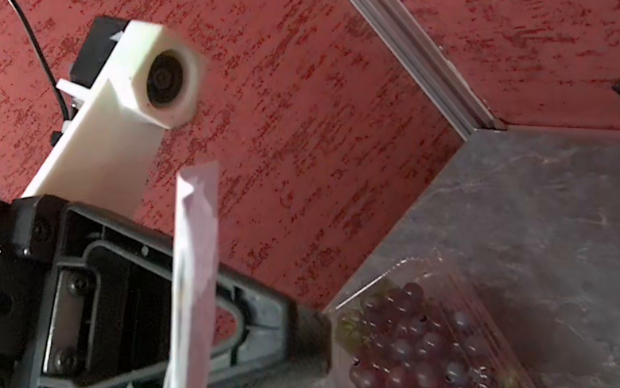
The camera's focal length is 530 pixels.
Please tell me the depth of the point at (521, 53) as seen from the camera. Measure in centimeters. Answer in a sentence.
From where the picture was taken, the point at (521, 53) is about 70.0 cm away.
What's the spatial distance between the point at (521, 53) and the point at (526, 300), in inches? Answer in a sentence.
distance from the point at (521, 53) to the point at (526, 300) is roughly 10.6 in
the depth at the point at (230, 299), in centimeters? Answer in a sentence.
The point at (230, 299) lies at roughly 14.2 cm from the camera.
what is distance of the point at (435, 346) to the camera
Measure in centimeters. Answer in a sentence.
From where the picture was taken, the point at (435, 346) is about 51.1 cm away.
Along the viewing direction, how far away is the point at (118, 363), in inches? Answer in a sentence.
The point at (118, 363) sits 6.3 in from the camera.
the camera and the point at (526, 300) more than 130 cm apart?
no
